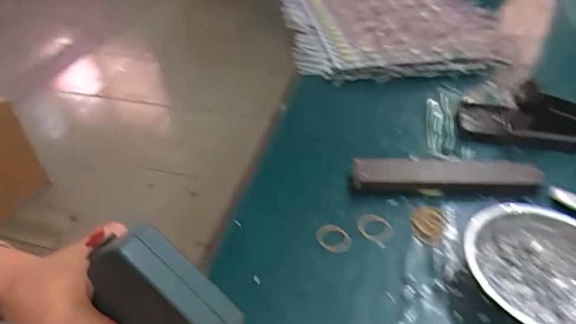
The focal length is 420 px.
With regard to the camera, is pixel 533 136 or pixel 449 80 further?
pixel 449 80

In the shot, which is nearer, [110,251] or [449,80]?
[110,251]

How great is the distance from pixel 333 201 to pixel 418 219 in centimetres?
9.0

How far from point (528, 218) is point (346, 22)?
0.49 metres

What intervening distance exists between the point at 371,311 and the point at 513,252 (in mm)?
150

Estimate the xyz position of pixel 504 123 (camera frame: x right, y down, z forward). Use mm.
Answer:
(265, -47, 518)

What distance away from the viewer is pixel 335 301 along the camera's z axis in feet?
1.20

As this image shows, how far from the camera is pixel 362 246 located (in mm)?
408

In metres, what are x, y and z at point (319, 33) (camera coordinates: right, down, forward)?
(0.054, -0.222, 0.734)

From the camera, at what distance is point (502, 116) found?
0.53 meters

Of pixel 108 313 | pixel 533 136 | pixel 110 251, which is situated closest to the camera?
pixel 110 251

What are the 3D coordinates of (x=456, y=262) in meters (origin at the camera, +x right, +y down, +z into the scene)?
(0.154, 0.092, 0.389)

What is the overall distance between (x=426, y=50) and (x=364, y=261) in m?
0.36

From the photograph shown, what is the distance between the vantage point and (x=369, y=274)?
384 millimetres

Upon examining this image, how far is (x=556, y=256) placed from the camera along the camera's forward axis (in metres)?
0.38

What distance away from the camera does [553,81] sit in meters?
1.29

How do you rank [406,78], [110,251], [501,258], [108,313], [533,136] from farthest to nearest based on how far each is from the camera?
[406,78] > [533,136] > [501,258] > [108,313] > [110,251]

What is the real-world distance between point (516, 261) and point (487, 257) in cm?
2.9

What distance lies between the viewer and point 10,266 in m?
0.28

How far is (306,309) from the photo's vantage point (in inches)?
14.27

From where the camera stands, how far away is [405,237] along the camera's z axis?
411 millimetres

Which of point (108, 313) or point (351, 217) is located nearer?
point (108, 313)

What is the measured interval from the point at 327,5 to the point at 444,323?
648 mm
